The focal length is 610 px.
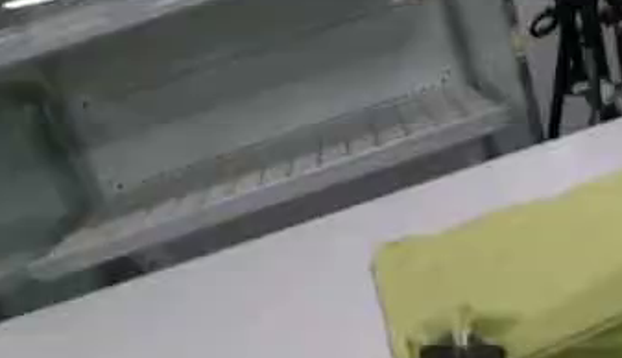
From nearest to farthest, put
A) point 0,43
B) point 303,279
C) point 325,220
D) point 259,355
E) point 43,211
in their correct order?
point 259,355, point 303,279, point 325,220, point 0,43, point 43,211

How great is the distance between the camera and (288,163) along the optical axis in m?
1.229

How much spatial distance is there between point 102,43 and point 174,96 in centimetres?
18.2

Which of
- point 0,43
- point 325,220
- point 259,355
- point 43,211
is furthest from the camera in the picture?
point 43,211

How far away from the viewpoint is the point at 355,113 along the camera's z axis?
4.760ft

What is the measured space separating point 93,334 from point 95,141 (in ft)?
3.210

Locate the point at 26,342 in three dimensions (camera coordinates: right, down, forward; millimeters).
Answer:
(-264, 156, 628)

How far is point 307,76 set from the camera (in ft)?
4.756

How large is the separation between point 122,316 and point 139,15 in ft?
2.121

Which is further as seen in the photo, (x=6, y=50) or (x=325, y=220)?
(x=6, y=50)

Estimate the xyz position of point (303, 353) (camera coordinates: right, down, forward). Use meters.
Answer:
(-0.004, 0.118, 0.416)

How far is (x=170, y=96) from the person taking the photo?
1466 mm

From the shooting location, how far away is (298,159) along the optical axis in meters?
1.236

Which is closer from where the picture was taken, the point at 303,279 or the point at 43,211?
the point at 303,279

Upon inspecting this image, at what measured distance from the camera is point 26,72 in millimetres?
1424

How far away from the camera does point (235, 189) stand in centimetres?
118.5

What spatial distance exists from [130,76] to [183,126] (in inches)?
6.03

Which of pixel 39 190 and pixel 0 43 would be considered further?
pixel 39 190

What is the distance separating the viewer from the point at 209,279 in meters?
0.614

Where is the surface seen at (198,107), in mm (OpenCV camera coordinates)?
(-247, -160, 1471)

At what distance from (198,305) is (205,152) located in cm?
96.4

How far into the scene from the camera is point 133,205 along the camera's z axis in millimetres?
1334

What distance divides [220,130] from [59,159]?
0.349 metres
